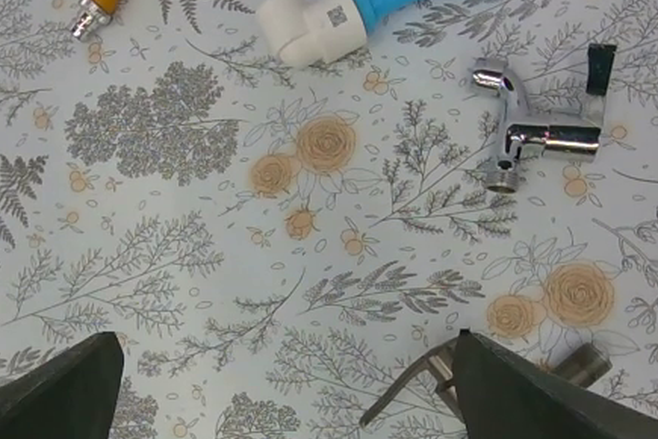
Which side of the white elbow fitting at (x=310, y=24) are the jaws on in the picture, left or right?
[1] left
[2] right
1
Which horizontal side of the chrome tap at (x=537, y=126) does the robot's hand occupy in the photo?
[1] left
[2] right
1
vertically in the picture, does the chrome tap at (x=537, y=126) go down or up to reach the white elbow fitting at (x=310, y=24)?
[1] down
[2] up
2
